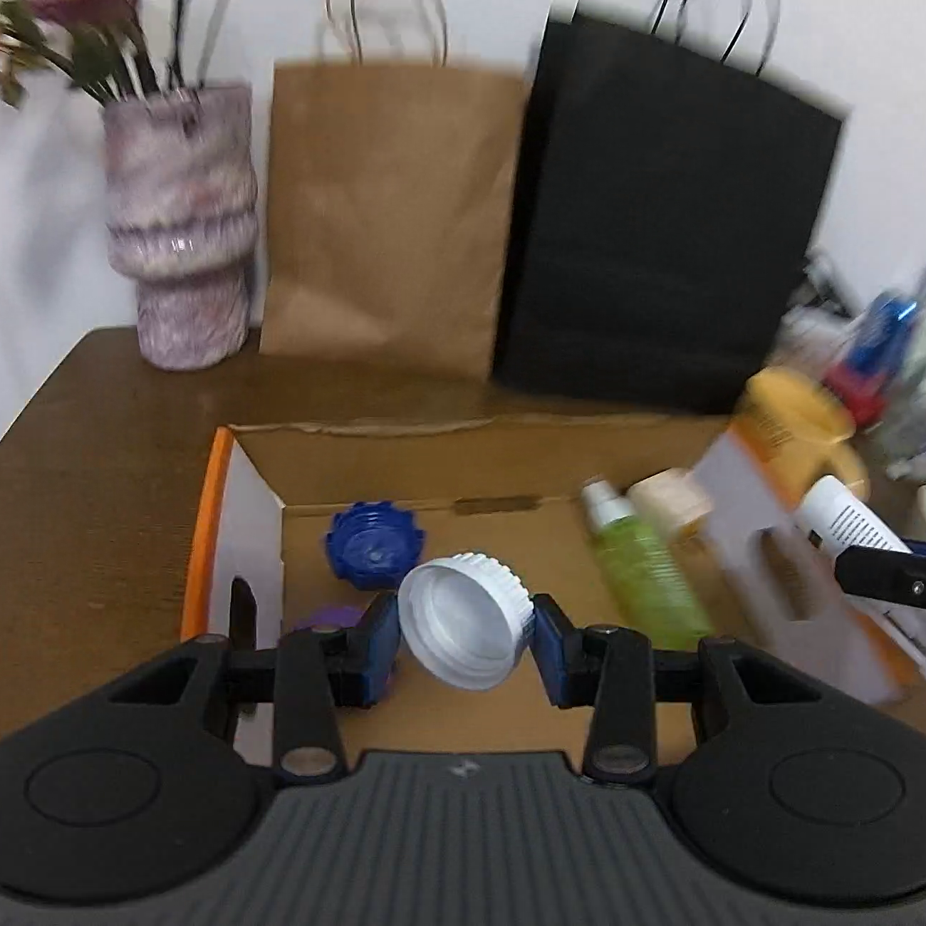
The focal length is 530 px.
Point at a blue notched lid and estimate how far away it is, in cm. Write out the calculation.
Position in the image: (374, 545)
Opposite edges: (325, 546), (423, 546)
Span in pixels = 423 - 325 = 98 px
True span ≈ 5.4 cm
Distance = focal length × true span / span in pixels = 530 × 5.4 / 98 = 29.2 cm
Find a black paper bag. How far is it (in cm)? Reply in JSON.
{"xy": [669, 236], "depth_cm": 36.8}
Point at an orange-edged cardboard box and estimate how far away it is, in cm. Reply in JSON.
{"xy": [214, 492], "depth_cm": 22.6}
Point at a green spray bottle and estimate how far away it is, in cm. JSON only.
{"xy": [641, 570], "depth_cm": 28.9}
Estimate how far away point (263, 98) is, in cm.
34.8
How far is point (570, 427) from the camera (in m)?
0.321
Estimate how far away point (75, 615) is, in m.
0.235
